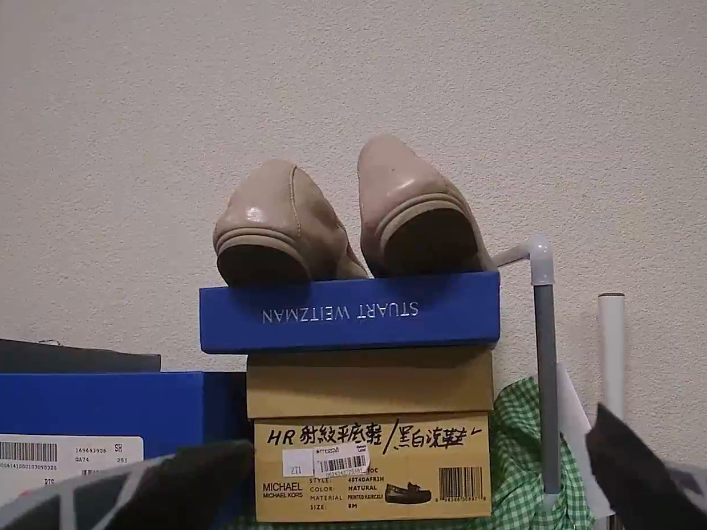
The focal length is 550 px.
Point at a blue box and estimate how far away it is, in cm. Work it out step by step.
Location: (401, 309)
Edge pixels: (199, 318), (499, 307)
Apparent span = √((499 - 199)² + (318 - 307)²) = 300 px
Real span ≈ 16.6 cm
Depth = focal length × real span / apparent span = 550 × 16.6 / 300 = 30.4 cm
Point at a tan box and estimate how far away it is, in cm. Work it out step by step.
Location: (401, 419)
Edge pixels: (254, 438), (488, 432)
Apparent span = √((488 - 254)² + (438 - 432)²) = 234 px
Real span ≈ 13.9 cm
Depth = focal length × real span / apparent span = 550 × 13.9 / 234 = 32.7 cm
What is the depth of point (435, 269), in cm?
29.7
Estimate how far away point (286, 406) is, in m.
0.32
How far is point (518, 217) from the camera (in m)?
0.67
